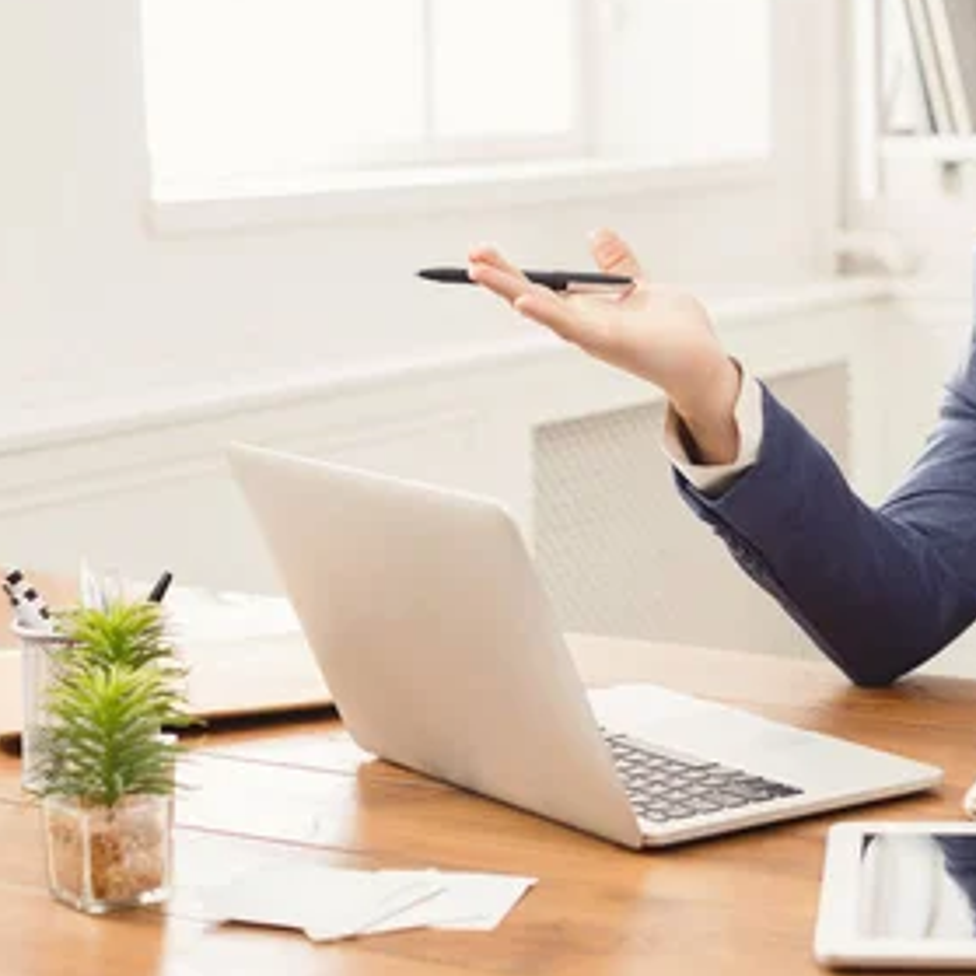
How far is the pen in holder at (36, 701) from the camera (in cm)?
131.2
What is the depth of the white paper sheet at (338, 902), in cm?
125.1
